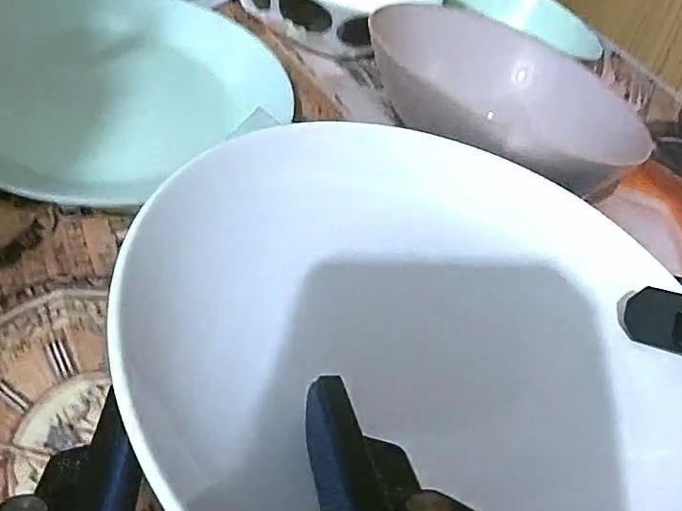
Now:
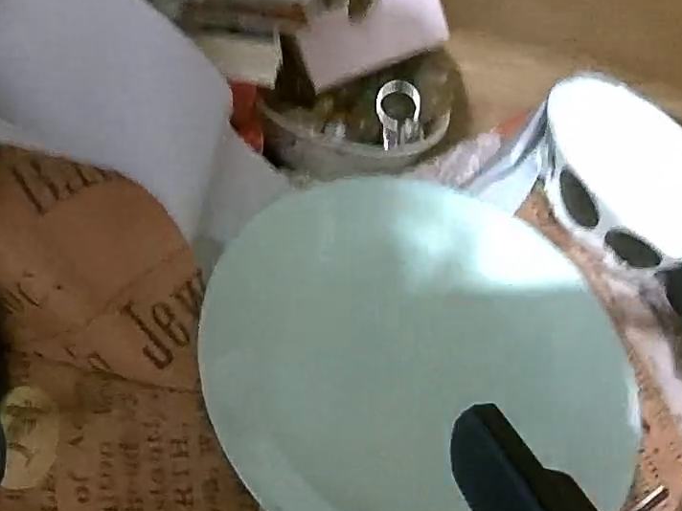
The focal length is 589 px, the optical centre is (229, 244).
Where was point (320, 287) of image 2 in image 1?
[16, 52]
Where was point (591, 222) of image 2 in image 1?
[267, 3]
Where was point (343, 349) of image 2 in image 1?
[26, 83]
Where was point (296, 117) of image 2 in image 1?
out of view
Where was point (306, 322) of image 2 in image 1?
[0, 70]
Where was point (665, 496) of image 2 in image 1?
hidden
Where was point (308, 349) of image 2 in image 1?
out of view
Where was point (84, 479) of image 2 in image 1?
out of view
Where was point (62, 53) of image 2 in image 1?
out of view
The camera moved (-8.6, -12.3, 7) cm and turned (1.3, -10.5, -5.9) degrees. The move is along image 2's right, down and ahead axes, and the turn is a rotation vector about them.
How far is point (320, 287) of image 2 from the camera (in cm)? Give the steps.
In image 1: (16, 52)
Lens distortion: too large to triangulate
Depth by eye ≈ 23.8 cm
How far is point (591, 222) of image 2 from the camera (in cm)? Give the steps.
In image 1: (267, 3)
Lens distortion: too large to triangulate
Depth by eye ≈ 25.8 cm
